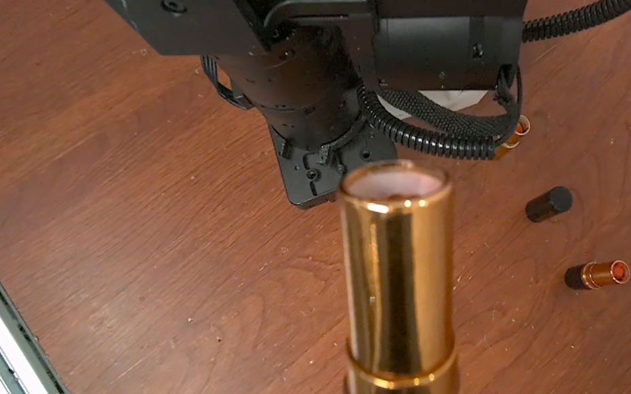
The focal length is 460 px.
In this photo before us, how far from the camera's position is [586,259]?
366mm

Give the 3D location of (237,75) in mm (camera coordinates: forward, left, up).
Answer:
(198, 29, 46)

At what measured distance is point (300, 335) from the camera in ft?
1.196

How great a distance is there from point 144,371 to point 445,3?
32.4 centimetres

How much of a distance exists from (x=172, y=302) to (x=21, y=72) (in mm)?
208

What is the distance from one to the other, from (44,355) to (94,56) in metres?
0.215

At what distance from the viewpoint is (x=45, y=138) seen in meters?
0.404

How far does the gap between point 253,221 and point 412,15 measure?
10.17 inches

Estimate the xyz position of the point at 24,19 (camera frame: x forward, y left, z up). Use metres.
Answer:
(0.426, 0.224, 0.134)

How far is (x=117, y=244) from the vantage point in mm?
384

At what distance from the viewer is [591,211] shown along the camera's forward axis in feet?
1.229

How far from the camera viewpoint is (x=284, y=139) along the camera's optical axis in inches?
10.43

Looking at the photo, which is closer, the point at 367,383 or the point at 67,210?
the point at 367,383

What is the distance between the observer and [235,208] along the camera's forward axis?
38.7cm

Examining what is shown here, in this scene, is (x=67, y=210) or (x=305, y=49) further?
(x=67, y=210)

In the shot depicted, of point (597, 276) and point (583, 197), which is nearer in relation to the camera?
point (597, 276)

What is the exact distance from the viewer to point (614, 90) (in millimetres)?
399

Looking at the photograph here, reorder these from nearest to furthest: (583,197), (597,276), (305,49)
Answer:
1. (305,49)
2. (597,276)
3. (583,197)

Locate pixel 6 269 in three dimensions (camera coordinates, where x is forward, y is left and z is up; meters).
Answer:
(0.383, 0.212, -0.048)

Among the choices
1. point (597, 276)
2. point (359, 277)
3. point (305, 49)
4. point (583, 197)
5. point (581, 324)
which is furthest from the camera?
point (583, 197)

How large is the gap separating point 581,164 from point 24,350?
459mm

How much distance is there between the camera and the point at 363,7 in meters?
0.139

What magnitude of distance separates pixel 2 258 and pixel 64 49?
15.7 centimetres
